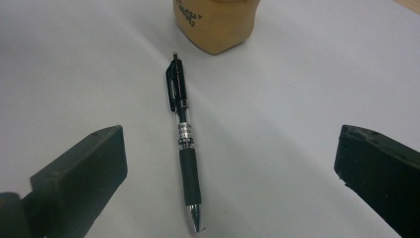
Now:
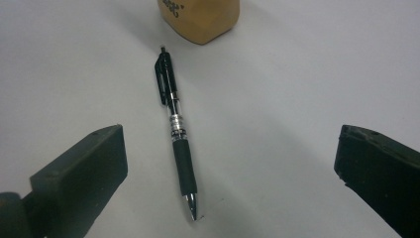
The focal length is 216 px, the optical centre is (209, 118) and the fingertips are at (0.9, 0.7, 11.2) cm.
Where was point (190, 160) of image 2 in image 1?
[196, 170]
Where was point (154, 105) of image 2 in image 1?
[162, 111]
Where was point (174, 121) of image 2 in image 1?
[183, 129]
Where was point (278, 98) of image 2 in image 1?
[285, 113]
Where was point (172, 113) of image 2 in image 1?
[181, 121]
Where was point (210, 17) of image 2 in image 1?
[225, 29]
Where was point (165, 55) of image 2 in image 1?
[177, 62]
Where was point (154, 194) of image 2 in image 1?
[156, 202]
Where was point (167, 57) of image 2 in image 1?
[179, 64]
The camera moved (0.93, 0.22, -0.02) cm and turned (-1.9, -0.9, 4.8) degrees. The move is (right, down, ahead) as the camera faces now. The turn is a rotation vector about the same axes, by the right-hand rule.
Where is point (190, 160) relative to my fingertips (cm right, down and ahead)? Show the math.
Same point in image 1: (196, 170)
Lens distortion: small
Without the rotation = (196, 170) rotated by (1.9, 0.9, -4.8) degrees = (204, 163)
Shift in x = 204 - 190 = 14 px
Pixels from centre = 204 - 209 = -5 px
Depth = (focal length * move right - pixels from centre * move ahead) / shift = (216 * 0.93 - (-5) * (-0.02)) / 14 = (200.88 - 0.1) / 14 = 200.78 / 14 = 14.3 cm
Right of the camera = (x - centre x) * depth / focal length = (190 - 209) * 14.3 / 216 = -1.3 cm
Down from the camera = (y - centre y) * depth / focal length = (160 - 118) * 14.3 / 216 = 2.8 cm
From the fingertips = (right, down, depth) - fingertips = (-1.3, 2.8, 14.3) - (0.9, 0.7, 11.2) = (-2.2, 2.1, 3.1) cm
Is that point where the fingertips would close? no
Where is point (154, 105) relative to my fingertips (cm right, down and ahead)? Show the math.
Same point in image 1: (162, 111)
Lens distortion: small
Without the rotation = (162, 111) rotated by (1.9, 0.9, -4.8) degrees = (165, 108)
Shift in x = 165 - 154 = 11 px
Pixels from centre = 165 - 209 = -44 px
Depth = (focal length * move right - pixels from centre * move ahead) / shift = (216 * 0.93 - (-44) * (-0.02)) / 11 = (200.88 - 0.88) / 11 = 200 / 11 = 18.2 cm
Right of the camera = (x - centre x) * depth / focal length = (154 - 209) * 18.2 / 216 = -4.6 cm
Down from the camera = (y - centre y) * depth / focal length = (105 - 118) * 18.2 / 216 = -1.1 cm
From the fingertips = (right, down, depth) - fingertips = (-4.6, -1.1, 18.2) - (0.9, 0.7, 11.2) = (-5.5, -1.8, 7.0) cm
Is that point where the fingertips would close? no
